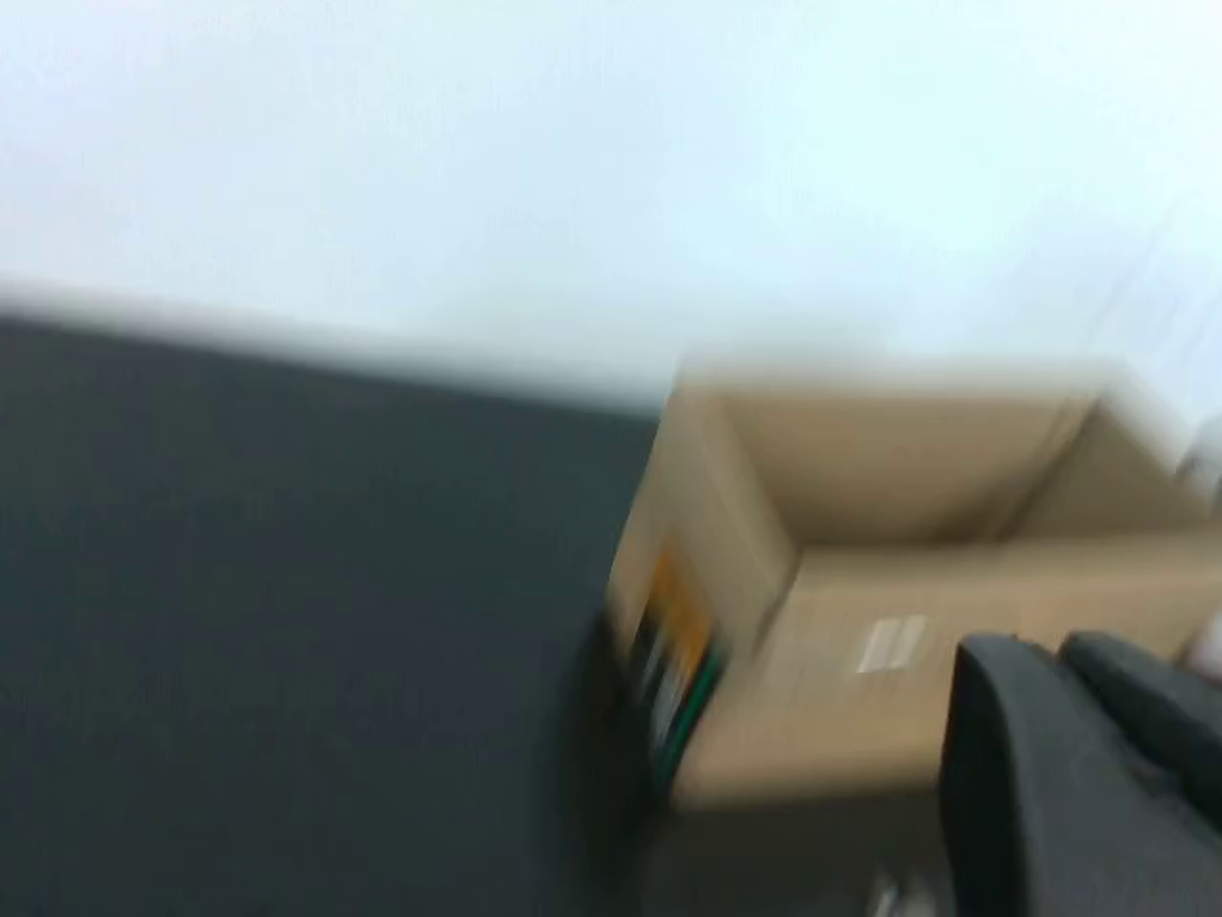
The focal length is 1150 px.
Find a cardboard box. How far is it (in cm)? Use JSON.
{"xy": [821, 533], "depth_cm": 51.9}
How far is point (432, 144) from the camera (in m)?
0.545
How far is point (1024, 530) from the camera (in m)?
0.544
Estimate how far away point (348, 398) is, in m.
0.572
